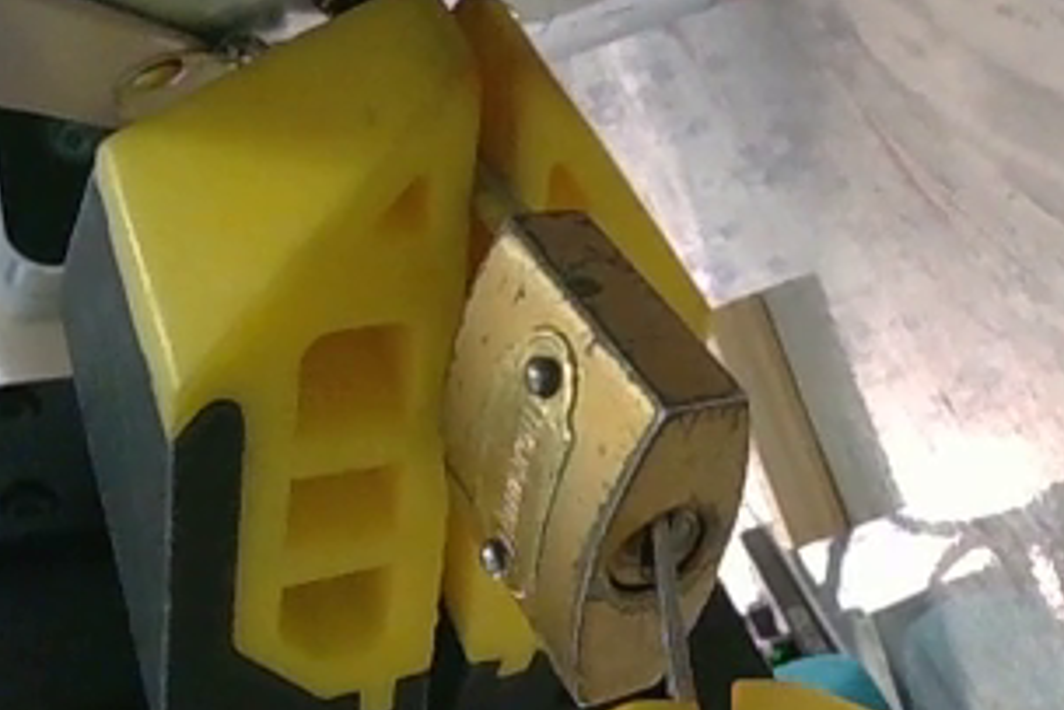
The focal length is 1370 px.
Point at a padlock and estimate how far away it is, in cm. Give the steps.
Location: (586, 456)
Endpoints: (550, 658), (629, 260)
Size in the image = sqrt((629 - 550)^2 + (658 - 260)^2) = 406 px
Physical size: about 3.1 cm
Depth = focal length * physical size / size in the image = 1370 * 3.1 / 406 = 10.5 cm
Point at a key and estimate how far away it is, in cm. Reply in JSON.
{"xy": [677, 634], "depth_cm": 10.1}
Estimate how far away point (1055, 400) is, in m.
0.147
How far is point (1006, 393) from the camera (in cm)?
16.6
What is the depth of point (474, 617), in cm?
13.3
